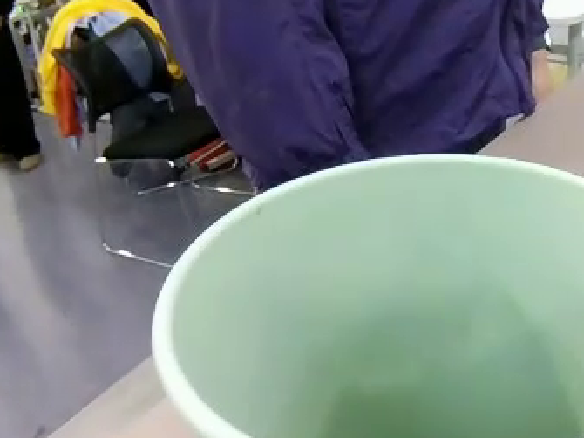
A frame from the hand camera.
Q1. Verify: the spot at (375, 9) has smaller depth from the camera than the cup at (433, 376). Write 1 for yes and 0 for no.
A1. 0

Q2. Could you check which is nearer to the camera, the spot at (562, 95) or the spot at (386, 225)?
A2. spot at (386, 225)

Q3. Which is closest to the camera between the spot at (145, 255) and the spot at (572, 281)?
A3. spot at (572, 281)

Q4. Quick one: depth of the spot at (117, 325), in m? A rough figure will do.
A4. 1.85

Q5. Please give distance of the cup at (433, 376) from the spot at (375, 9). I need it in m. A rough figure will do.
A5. 0.43

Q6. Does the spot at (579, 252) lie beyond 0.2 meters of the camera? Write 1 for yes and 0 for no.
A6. 0

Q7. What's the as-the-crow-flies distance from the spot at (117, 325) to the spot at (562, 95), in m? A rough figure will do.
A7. 1.54

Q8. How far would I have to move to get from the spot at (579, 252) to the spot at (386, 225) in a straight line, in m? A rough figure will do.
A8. 0.04

